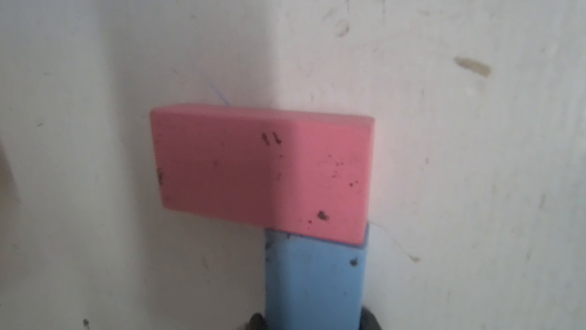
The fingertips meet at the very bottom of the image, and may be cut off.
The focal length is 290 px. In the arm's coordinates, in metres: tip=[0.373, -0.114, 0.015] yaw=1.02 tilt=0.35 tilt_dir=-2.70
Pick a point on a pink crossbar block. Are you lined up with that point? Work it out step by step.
Pink crossbar block: pixel (262, 170)
Going straight down, the gripper lands at: (311, 324)
Error right in the image ~ -0.009 m
Error up in the image ~ 0.052 m
Image right, in the arm's axes = (cos(yaw), sin(yaw)) = (cos(1.02), sin(1.02)) = (0.523, 0.852)
Image up, in the arm's axes = (-sin(yaw), cos(yaw)) = (-0.852, 0.523)
Move = error right * image right + error up * image up = -0.009 * (0.523, 0.852) + 0.052 * (-0.852, 0.523) = (-0.049, 0.020) m
Target = tip + move = (0.373, -0.114) + (-0.049, 0.020) = (0.324, -0.094) m
Length of the move = sqrt((-0.049)**2 + 0.020**2) = 0.053 m
Lined up (within 0.02 m)? 0.053 >= 0.02, so no
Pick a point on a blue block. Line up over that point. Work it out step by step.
Blue block: pixel (313, 275)
Going straight down, the gripper lands at: (311, 324)
Error right in the image ~ 0.004 m
Error up in the image ~ 0.025 m
Image right, in the arm's axes = (cos(yaw), sin(yaw)) = (cos(1.02), sin(1.02)) = (0.523, 0.852)
Image up, in the arm's axes = (-sin(yaw), cos(yaw)) = (-0.852, 0.523)
Move = error right * image right + error up * image up = 0.004 * (0.523, 0.852) + 0.025 * (-0.852, 0.523) = (-0.019, 0.016) m
Target = tip + move = (0.373, -0.114) + (-0.019, 0.016) = (0.354, -0.098) m
Length of the move = sqrt((-0.019)**2 + 0.016**2) = 0.025 m
Lined up already (within 0.02 m)? 0.025 >= 0.02, so no
